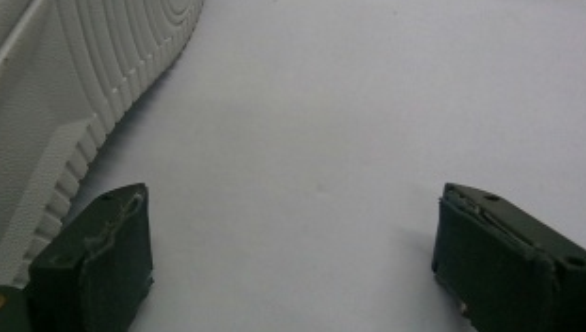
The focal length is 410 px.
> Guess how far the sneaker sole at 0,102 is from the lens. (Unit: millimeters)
68 mm.
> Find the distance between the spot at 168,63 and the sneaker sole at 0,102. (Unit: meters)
Around 0.073 m.
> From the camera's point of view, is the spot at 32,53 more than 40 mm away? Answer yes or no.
Yes
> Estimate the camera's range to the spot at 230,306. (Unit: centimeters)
The depth is 9.9 cm.
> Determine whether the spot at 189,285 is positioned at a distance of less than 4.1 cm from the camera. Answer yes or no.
No
